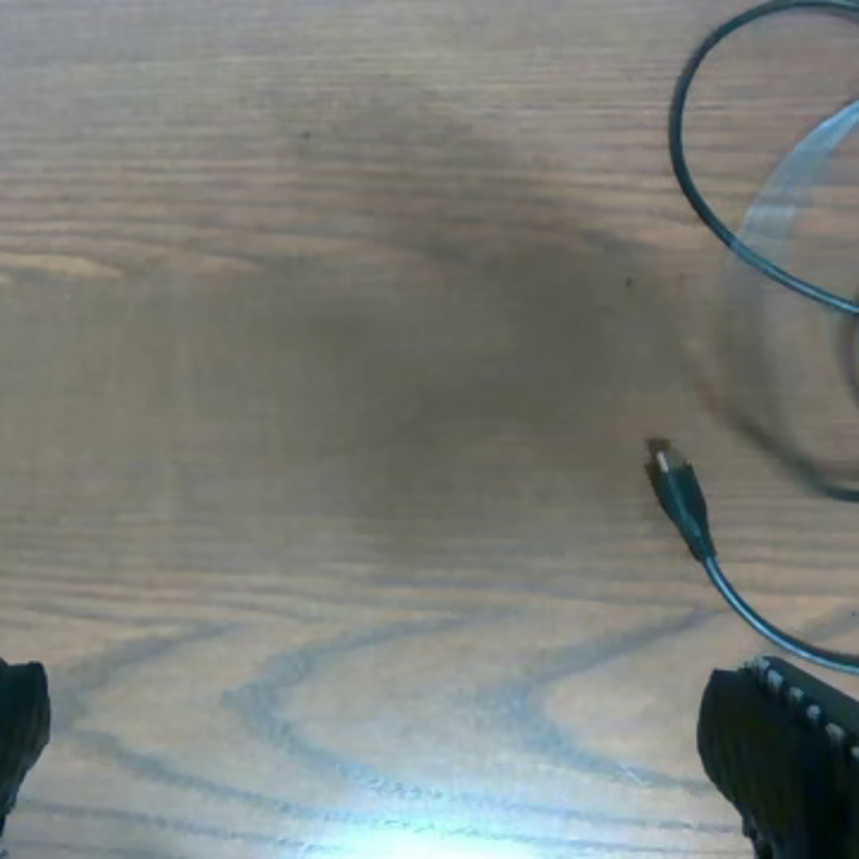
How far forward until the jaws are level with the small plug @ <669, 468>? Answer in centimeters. about 24.2 cm
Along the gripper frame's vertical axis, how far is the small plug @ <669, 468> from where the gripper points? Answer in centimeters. 10.1 cm down
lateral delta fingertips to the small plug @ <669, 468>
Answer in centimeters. 13.3 cm right
